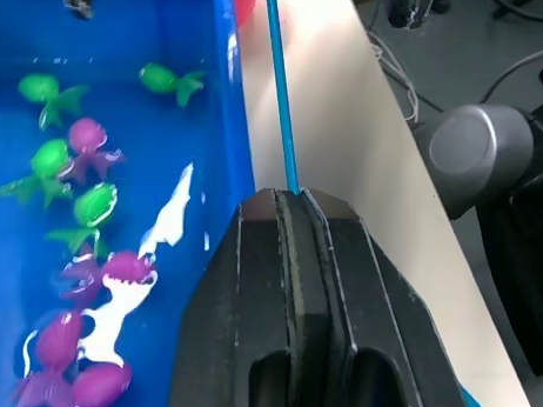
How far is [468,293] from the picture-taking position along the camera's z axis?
0.890 ft

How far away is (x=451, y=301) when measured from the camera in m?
0.267

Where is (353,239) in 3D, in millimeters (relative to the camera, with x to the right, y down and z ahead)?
(12, 5, 70)

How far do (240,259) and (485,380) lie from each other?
0.760 feet

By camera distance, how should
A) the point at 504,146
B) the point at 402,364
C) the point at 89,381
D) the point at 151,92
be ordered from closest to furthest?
the point at 402,364, the point at 89,381, the point at 151,92, the point at 504,146

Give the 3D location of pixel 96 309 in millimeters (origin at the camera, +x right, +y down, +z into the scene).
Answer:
(-79, 48, 213)

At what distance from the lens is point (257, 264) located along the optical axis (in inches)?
2.60

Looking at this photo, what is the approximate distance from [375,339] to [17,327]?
20.1 centimetres

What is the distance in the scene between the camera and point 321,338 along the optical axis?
0.061 metres

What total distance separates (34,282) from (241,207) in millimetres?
181

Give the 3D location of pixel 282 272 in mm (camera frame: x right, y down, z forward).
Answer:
(2, 10, 65)

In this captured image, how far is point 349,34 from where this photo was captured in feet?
1.247

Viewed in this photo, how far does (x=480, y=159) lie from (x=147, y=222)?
312mm

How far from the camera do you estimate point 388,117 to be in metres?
0.335

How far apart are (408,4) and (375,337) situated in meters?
0.071

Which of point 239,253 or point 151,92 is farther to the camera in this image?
point 151,92

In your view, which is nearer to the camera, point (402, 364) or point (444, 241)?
point (402, 364)

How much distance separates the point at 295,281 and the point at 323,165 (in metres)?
0.243

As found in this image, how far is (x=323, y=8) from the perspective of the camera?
1.292 feet

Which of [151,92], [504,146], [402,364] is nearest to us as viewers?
[402,364]

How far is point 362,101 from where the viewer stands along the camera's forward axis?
339mm

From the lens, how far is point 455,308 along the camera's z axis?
265 mm

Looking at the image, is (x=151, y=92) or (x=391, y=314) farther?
(x=151, y=92)
